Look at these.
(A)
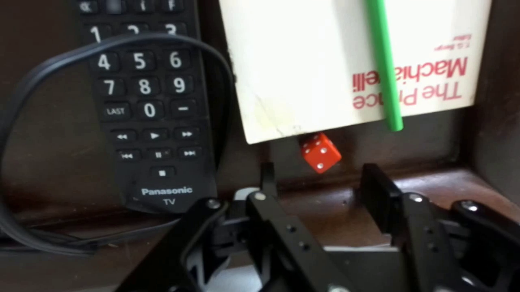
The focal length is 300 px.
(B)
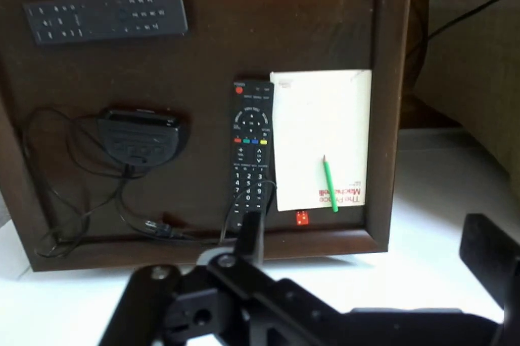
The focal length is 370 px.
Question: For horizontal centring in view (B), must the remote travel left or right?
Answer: right

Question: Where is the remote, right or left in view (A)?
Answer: left

